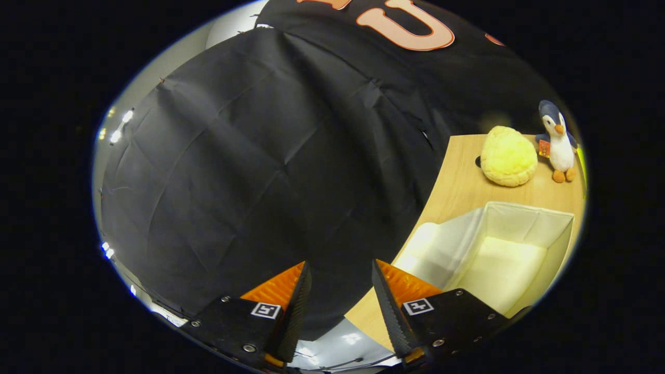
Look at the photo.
I want to know how far the surface at (197, 235) is from the surface at (202, 267). [inches] Reply in plain English.
The distance separating the surface at (197, 235) and the surface at (202, 267) is roughly 6.2 in.

I want to know how far the surface at (200, 246) is from the surface at (211, 215). [inches] Reply in plain English.
The distance separating the surface at (200, 246) and the surface at (211, 215) is roughly 6.0 in.

I want to know how far the surface at (239, 149) is from the surface at (369, 188). [inches] Reply in plain English.
The distance separating the surface at (239, 149) and the surface at (369, 188) is roughly 22.8 in.

What's the camera's distance to the surface at (202, 267)? [inches] Reply in plain English.
The picture puts the surface at (202, 267) at a depth of 17.1 in.

What distance separates the surface at (369, 188) from the camera? [inches] Reply in plain English.
The surface at (369, 188) sits 30.9 in from the camera.

At what distance from the camera does the surface at (197, 235) appear? [inches] Reply in plain English.
The range from the camera to the surface at (197, 235) is 16.8 in.

nearer the camera? the surface at (239, 149) or the surface at (411, 142)
Reply in plain English.
In the depth comparison of the surface at (239, 149) and the surface at (411, 142), the closer one is the surface at (239, 149).

